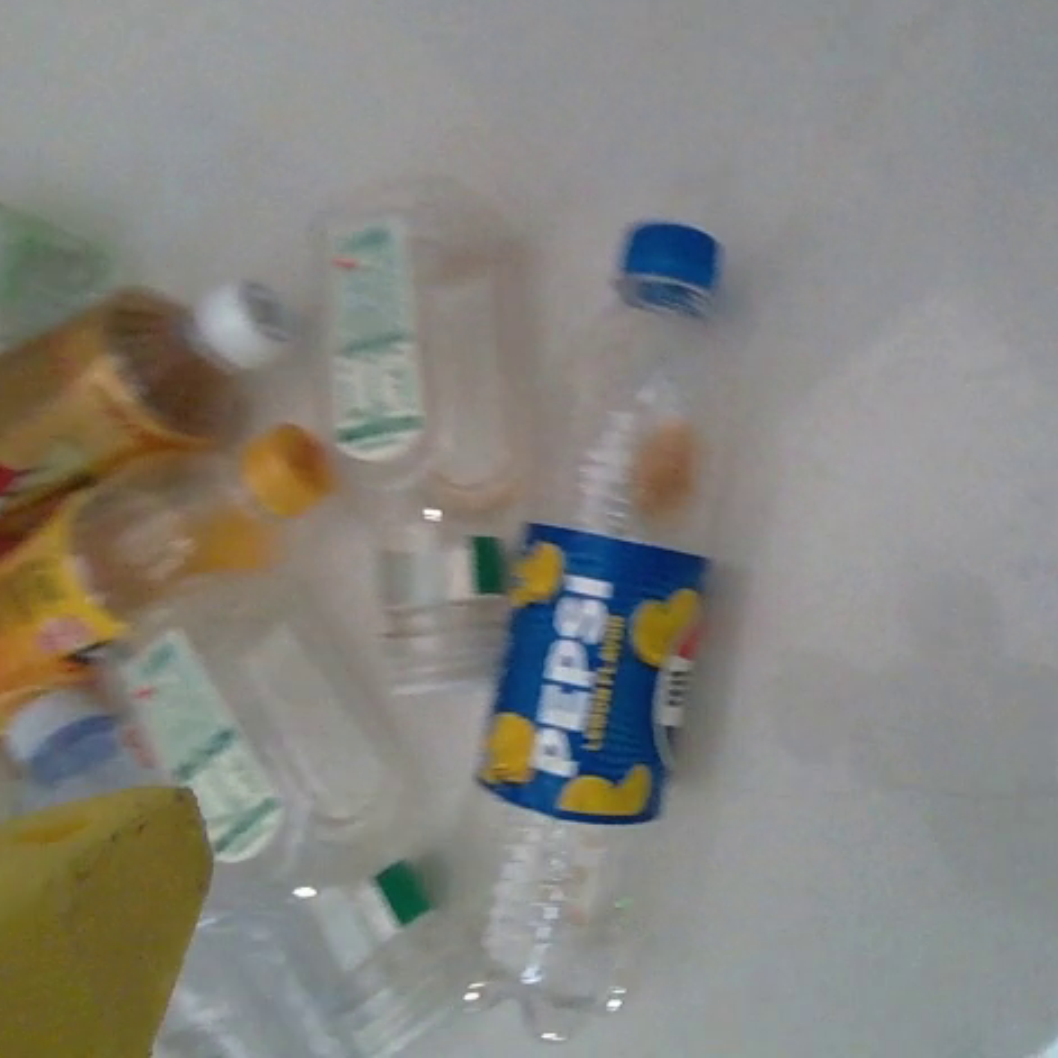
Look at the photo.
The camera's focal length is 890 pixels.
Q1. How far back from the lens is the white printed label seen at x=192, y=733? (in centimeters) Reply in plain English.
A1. The white printed label seen at x=192, y=733 has a depth from the camera of 27.9 centimeters.

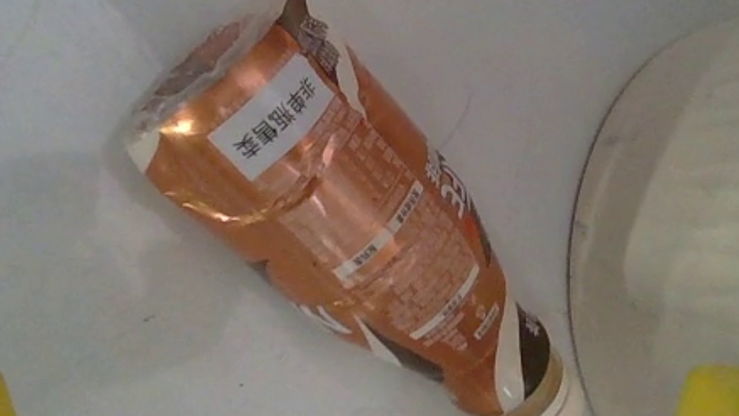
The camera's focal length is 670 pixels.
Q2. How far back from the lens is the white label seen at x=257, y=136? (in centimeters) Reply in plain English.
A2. The white label seen at x=257, y=136 has a depth from the camera of 14.1 centimeters.

